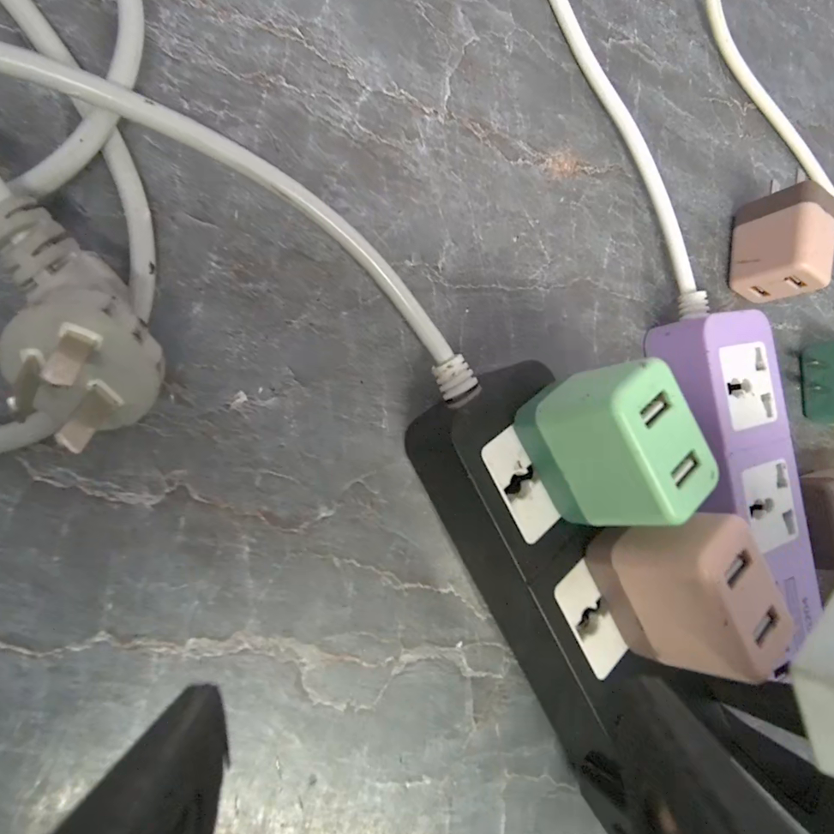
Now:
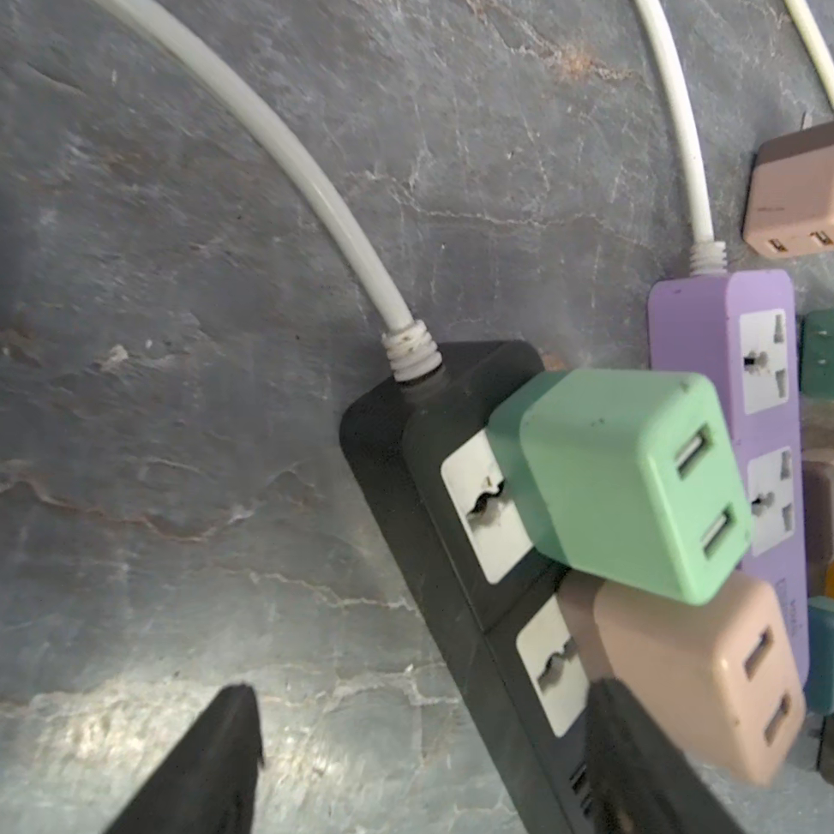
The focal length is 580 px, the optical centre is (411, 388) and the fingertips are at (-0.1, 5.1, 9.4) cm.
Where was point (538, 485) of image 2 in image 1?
[555, 459]
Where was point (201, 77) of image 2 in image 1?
[297, 207]
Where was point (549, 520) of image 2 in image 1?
[567, 487]
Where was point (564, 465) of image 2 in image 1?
[568, 435]
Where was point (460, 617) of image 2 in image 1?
[506, 578]
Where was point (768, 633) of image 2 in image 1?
[745, 555]
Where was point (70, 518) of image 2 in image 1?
[211, 511]
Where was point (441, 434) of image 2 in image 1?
[480, 427]
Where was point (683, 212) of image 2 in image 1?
[669, 269]
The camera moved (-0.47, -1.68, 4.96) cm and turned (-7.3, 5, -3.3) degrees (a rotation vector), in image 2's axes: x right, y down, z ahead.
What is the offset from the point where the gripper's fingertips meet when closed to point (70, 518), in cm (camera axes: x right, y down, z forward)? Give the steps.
Match in image 1: (211, 511)
Lens distortion: small
With the camera's turn undone = (211, 511) rotated by (7.3, -5, 3.3) degrees = (152, 425)
Shift in y = 425 − 518 = -93 px
Pixels from centre = 425 − 388 = 37 px
Depth = (focal length × move down − pixels from centre × move ahead) / shift = (580 × (-1.68) − 37 × 4.96) / (-93) = (-974.4 − 183.52) / (-93) = -1157.92 / (-93) = 12.5 cm
Right of the camera ≈ -7.4 cm
Down from the camera ≈ 2.6 cm
From the fingertips = (right, down, depth) − fingertips = (-7.4, 2.6, 12.5) − (-0.1, 5.1, 9.4) = (-7.3, -2.5, 3.1) cm
Would the fingertips close on that exact spot? no
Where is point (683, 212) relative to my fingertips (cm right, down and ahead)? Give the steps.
Match in image 1: (669, 269)
Lens distortion: small
With the camera's turn undone = (669, 269) rotated by (7.3, -5, 3.3) degrees = (626, 209)
Shift in x = 626 − 683 = -57 px
Pixels from centre = 626 − 411 = 215 px
Depth = (focal length × move right − pixels from centre × move ahead) / shift = (580 × (-0.47) − 215 × 4.96) / (-57) = (-272.6 − 1066.4) / (-57) = -1339 / (-57) = 23.5 cm
Right of the camera ≈ 11.0 cm
Down from the camera ≈ -6.7 cm
From the fingertips = (right, down, depth) − fingertips = (11.0, -6.7, 23.5) − (-0.1, 5.1, 9.4) = (11.1, -11.8, 14.1) cm
Would the fingertips close on that exact spot? no
